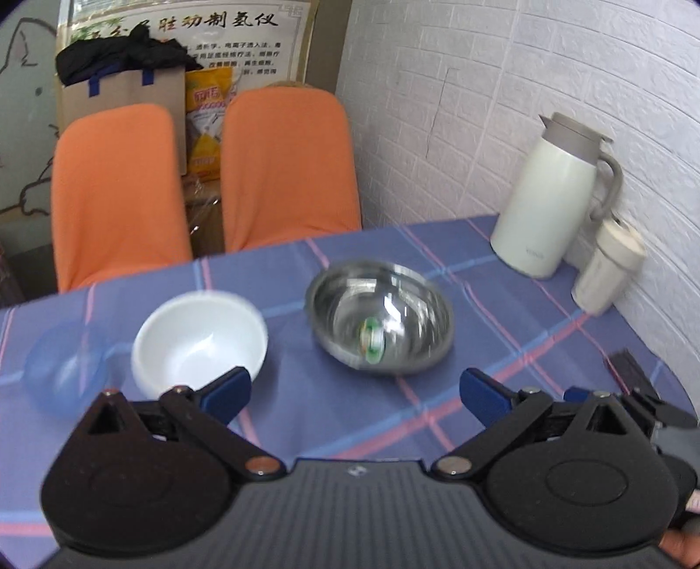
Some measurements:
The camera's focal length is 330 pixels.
The point at (x=354, y=197) to the point at (x=527, y=70), how far in cm?
Answer: 57.8 cm
How far is the point at (x=637, y=322) from me, looking through this camera in cm?
Answer: 40.7 cm
Looking at this photo, what's the depth of the point at (x=354, y=197) in cm?
Answer: 89.9 cm
Could you check which is nearer to the camera, the point at (x=341, y=114) or the point at (x=475, y=315)?
Answer: The point at (x=475, y=315)
what is distance of the point at (x=329, y=71) to the camera
Report lengths in cm.
Answer: 105.6 cm
Please identify which of the point at (x=527, y=70) and the point at (x=180, y=106) is nearest the camera.
Answer: The point at (x=527, y=70)
